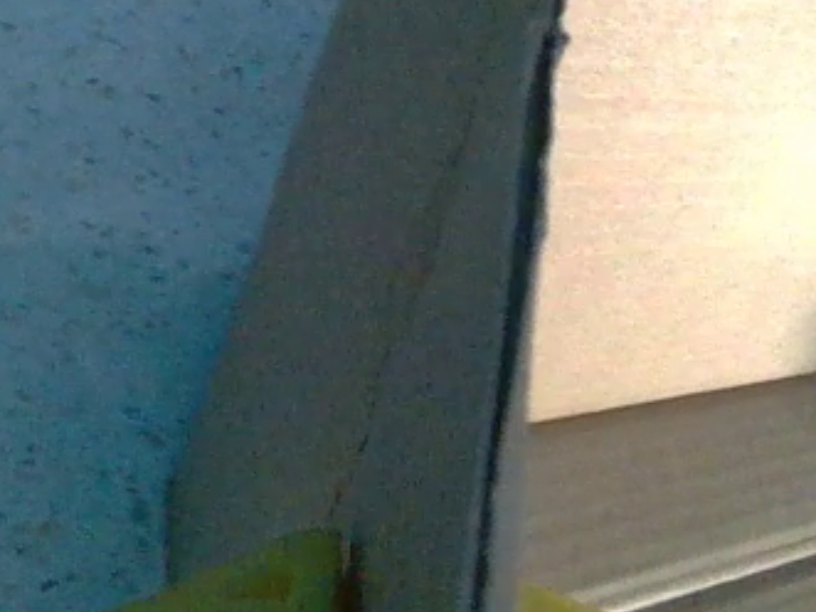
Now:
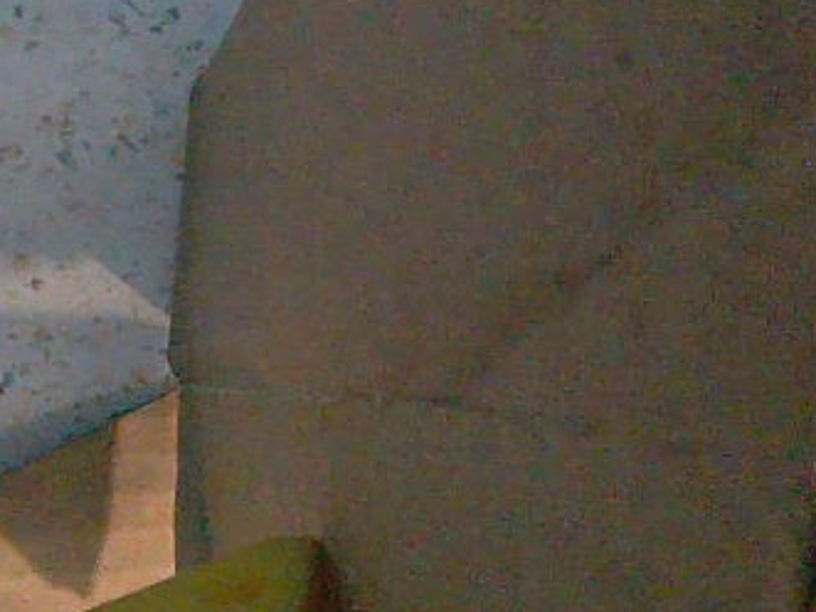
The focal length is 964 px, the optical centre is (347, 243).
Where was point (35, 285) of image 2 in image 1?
hidden
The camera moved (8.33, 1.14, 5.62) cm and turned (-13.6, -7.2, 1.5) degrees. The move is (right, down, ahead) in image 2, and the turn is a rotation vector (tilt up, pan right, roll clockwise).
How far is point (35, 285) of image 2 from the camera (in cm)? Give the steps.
In image 1: hidden, so can't triangulate
Depth ≈ 16.6 cm
